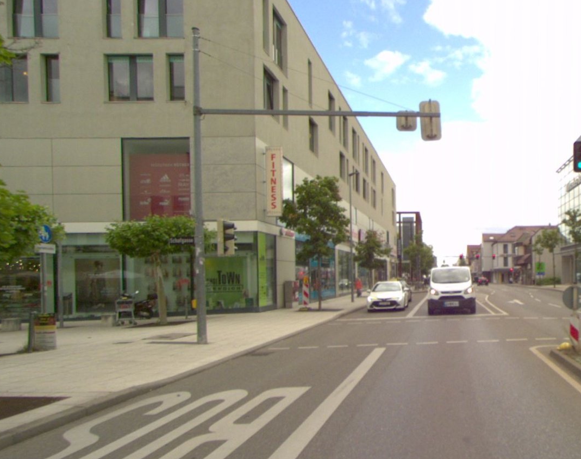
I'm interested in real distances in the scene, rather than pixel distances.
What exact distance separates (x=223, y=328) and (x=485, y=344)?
9.71 m

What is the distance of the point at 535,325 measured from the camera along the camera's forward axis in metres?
13.7

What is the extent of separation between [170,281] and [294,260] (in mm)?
8146

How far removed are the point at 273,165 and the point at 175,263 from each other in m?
6.26

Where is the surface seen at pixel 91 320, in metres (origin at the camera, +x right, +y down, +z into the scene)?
(-8.10, 4.14, 25.27)

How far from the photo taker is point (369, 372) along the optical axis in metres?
8.62

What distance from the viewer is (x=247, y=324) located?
18879 mm

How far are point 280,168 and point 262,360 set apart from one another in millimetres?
14207

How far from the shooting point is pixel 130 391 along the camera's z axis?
859 centimetres

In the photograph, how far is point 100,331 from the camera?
66.9 ft

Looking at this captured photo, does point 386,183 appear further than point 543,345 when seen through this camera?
Yes

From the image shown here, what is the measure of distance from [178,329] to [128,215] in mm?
9063

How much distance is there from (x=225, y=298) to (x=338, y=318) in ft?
21.2

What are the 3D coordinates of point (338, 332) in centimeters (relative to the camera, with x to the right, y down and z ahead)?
(158, 324, 1583)

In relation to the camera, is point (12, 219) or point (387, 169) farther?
point (387, 169)

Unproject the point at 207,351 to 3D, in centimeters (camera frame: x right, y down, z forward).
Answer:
(-175, 289, 1259)

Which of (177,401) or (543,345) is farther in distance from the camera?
(543,345)

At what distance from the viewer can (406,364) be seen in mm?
9077

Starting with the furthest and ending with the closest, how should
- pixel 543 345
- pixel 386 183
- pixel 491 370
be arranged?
1. pixel 386 183
2. pixel 543 345
3. pixel 491 370

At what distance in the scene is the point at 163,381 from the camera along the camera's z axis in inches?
368

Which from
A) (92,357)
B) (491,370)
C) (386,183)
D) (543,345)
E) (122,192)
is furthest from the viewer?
(386,183)

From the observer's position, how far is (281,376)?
9130 millimetres

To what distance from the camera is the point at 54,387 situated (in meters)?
9.24
